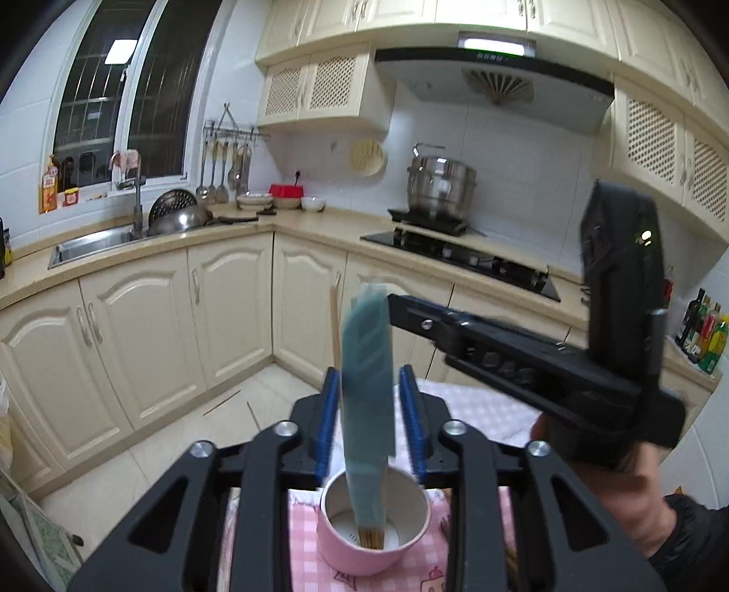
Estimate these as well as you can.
<question>How far is the point at <517, 444> from where the picture was taken in centimetres? Spell it out.</question>
<answer>thirty-four centimetres</answer>
<question>I need to know which of the steel pot @ <439, 184> and the pink checked cloth @ <305, 542> is farther from the camera.</question>
<answer>the steel pot</answer>
<question>Which is the far one, the flat teal utensil @ <368, 364> or the floor @ <223, 402>?</question>
<answer>the floor</answer>
<question>From this vantage point, how far off is the point at <363, 394> in centimetres? Spell it out.</question>
<answer>twelve centimetres</answer>
<question>Please tell me the depth of the point at <254, 242> as seen from the camera. Use centimetres. Spell it out.</question>
<answer>one hundred eleven centimetres</answer>
